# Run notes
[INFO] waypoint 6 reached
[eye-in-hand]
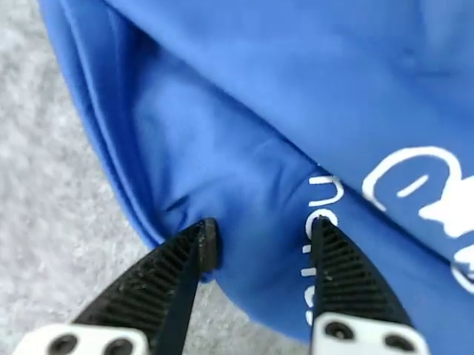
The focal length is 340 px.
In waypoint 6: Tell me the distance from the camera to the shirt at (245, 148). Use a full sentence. The shirt at (245, 148) has a depth from the camera of 4.6 inches.
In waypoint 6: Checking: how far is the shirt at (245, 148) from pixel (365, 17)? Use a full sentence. The distance of the shirt at (245, 148) from pixel (365, 17) is about 2.2 inches.
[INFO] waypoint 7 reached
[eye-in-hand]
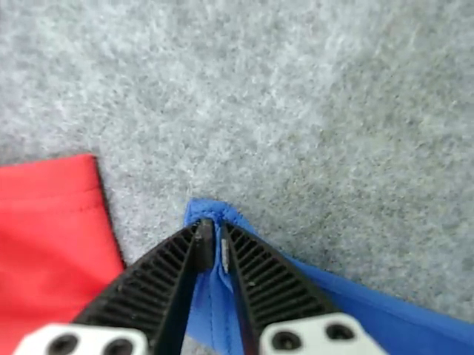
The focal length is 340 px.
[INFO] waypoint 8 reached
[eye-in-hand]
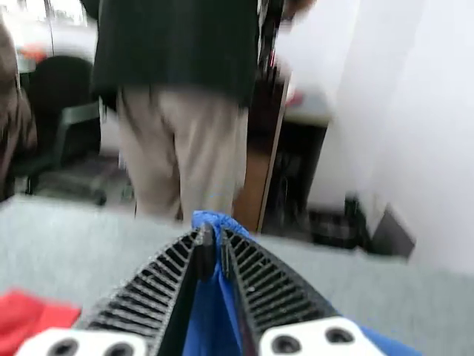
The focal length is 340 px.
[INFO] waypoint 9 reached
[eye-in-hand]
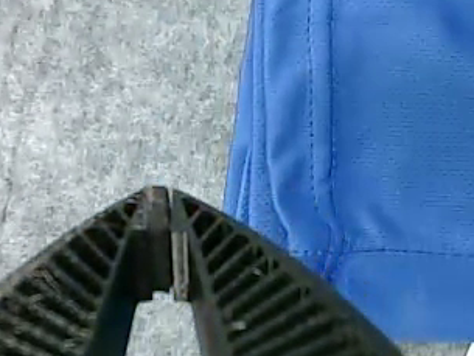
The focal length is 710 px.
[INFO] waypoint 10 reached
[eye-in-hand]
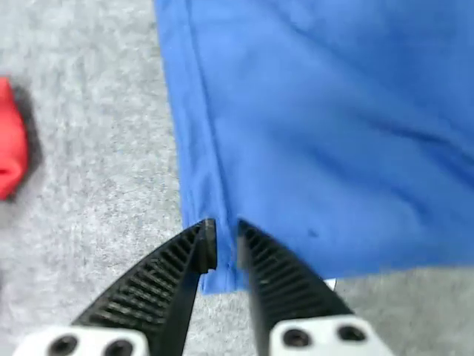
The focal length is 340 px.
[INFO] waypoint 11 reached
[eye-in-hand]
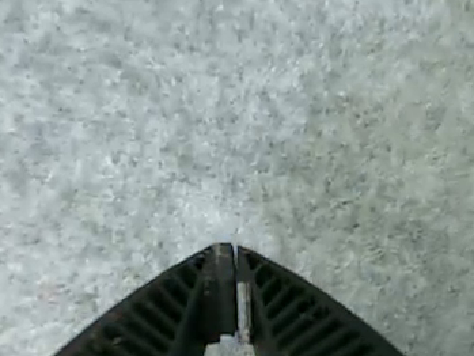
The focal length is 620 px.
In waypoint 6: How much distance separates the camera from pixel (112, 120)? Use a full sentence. The camera sees pixel (112, 120) at a depth of 4.2 inches.
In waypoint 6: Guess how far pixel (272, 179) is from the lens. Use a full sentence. Pixel (272, 179) has a depth from the camera of 4.7 inches.
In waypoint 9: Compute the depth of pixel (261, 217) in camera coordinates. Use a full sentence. The depth of pixel (261, 217) is 7.6 inches.
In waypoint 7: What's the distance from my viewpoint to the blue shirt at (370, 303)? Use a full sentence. The camera sees the blue shirt at (370, 303) at a depth of 4.8 inches.
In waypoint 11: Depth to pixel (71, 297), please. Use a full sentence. From where the picture was taken, pixel (71, 297) is about 5.7 inches away.
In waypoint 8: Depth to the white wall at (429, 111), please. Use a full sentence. The camera depth at the white wall at (429, 111) is 42.4 inches.
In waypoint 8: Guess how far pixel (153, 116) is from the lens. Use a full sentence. The distance between the lens and pixel (153, 116) is 32.4 inches.
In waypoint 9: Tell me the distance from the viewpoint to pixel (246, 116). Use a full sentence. Pixel (246, 116) appears at a camera distance of 7.6 inches.
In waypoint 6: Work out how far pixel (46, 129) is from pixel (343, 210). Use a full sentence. Between pixel (46, 129) and pixel (343, 210), the distance is 4.2 inches.
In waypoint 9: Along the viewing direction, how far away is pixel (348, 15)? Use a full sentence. Looking through the camera, pixel (348, 15) is about 7.4 inches away.
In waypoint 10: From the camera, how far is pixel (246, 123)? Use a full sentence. The distance between the lens and pixel (246, 123) is 7.2 inches.
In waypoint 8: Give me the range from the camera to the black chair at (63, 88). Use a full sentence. The depth of the black chair at (63, 88) is 65.3 inches.
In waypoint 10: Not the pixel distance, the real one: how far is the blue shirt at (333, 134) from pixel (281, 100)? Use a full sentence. The distance from the blue shirt at (333, 134) to pixel (281, 100) is 1.3 inches.
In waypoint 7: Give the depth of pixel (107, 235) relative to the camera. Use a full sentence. The range from the camera to pixel (107, 235) is 4.7 inches.
